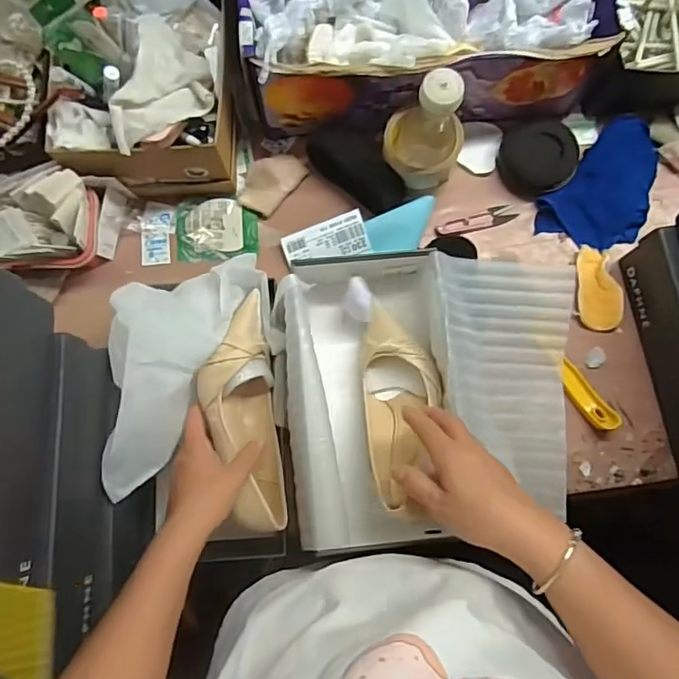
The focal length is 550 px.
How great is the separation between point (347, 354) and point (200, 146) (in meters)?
0.281

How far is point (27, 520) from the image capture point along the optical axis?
41.6 cm

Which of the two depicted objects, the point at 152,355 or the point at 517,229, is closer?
the point at 152,355

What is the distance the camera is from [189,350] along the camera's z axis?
54.2 centimetres

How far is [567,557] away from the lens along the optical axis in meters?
0.381

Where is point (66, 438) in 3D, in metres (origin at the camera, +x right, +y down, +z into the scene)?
(-0.231, 0.084, 0.464)

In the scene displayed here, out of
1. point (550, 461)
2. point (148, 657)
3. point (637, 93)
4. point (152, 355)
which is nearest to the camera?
point (148, 657)

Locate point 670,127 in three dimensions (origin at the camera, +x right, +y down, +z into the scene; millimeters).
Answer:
(412, -264, 683)

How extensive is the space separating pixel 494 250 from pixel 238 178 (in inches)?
13.01

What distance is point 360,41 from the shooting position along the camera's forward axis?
58.9cm

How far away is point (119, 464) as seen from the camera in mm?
515

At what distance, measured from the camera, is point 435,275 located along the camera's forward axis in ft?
1.889

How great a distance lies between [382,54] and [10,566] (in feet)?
1.841

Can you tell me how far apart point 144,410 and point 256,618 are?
0.682ft

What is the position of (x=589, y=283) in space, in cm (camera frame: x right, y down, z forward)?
(29.9, -6.7, 65.6)

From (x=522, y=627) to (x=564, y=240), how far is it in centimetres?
44.5

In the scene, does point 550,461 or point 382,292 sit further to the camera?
point 382,292

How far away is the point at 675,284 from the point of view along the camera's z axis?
0.574m

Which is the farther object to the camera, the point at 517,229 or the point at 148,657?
the point at 517,229

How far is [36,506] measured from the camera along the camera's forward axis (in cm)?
42.8

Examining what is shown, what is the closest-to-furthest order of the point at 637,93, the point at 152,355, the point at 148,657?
1. the point at 148,657
2. the point at 152,355
3. the point at 637,93

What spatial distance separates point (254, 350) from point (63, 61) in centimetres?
38.6

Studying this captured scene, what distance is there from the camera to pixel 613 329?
0.641 metres
